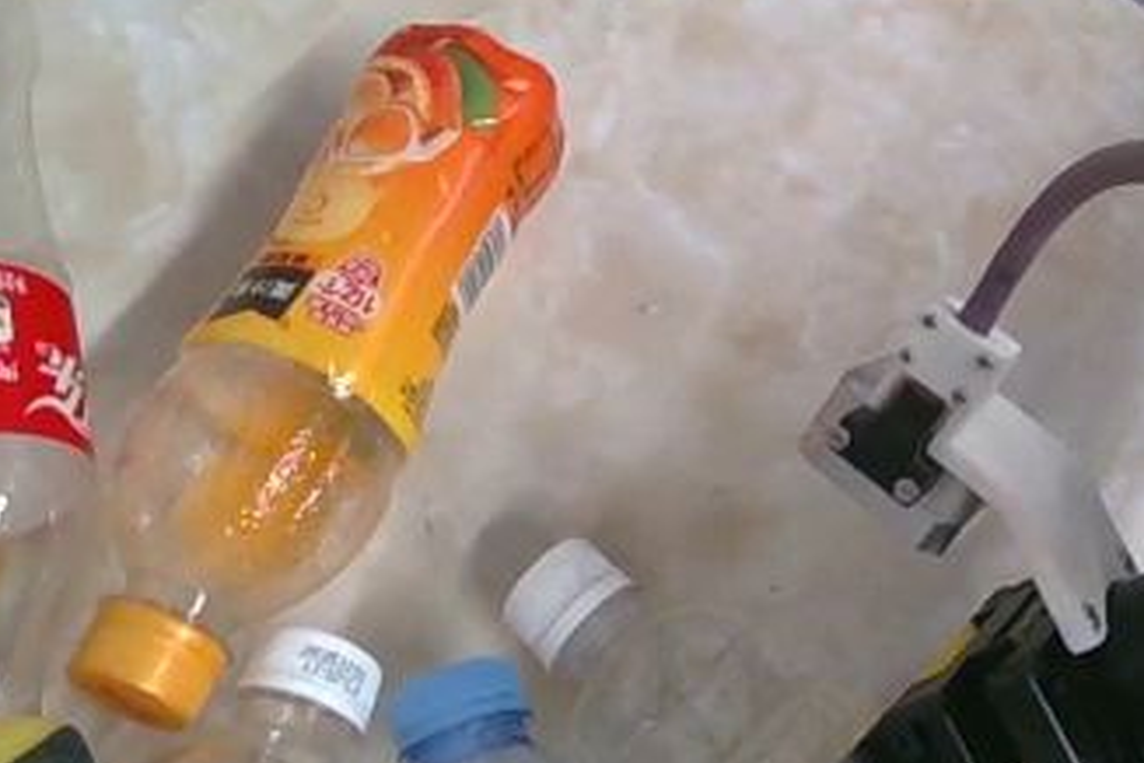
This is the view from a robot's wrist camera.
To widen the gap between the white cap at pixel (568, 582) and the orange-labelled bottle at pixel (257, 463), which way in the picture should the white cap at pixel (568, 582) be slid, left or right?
right
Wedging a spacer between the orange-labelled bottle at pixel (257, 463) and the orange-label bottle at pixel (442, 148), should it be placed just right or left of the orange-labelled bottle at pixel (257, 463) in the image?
right
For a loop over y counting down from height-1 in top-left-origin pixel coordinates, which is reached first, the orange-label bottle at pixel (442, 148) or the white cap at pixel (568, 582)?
the white cap
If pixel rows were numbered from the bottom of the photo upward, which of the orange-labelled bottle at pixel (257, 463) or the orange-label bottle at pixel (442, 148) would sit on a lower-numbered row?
the orange-labelled bottle
